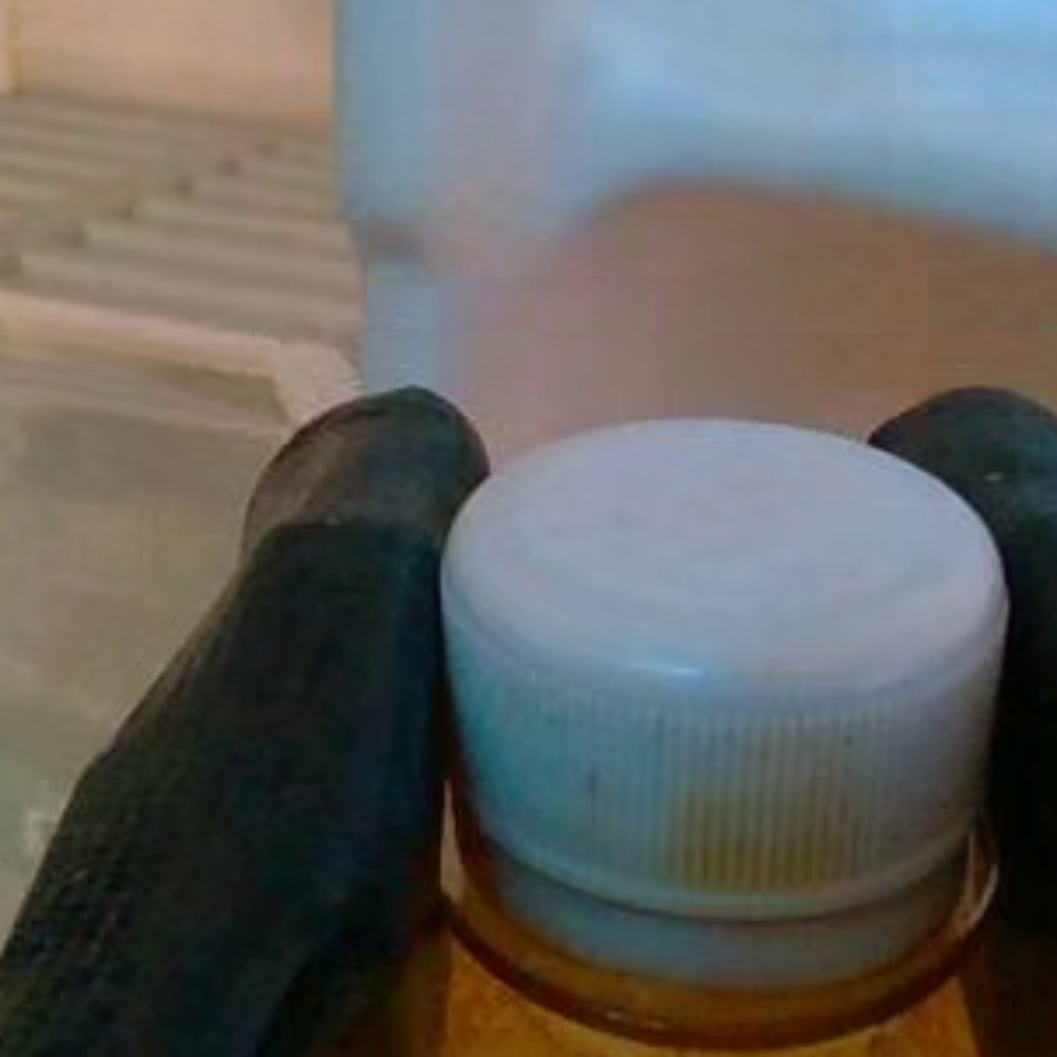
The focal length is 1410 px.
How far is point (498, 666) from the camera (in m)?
0.067
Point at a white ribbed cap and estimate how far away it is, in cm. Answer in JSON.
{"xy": [726, 631], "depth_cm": 6.5}
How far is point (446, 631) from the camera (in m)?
0.071
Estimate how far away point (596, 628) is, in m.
0.066
